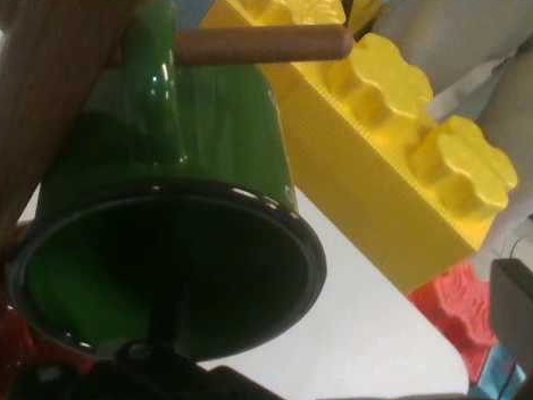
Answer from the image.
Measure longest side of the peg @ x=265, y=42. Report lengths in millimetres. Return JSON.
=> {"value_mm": 43}
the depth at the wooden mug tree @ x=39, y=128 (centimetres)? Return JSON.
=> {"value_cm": 17.8}
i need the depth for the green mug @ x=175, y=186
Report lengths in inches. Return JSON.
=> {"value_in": 6.5}
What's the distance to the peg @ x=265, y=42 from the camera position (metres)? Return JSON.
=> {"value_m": 0.168}
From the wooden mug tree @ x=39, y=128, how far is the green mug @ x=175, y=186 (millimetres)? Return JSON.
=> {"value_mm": 41}
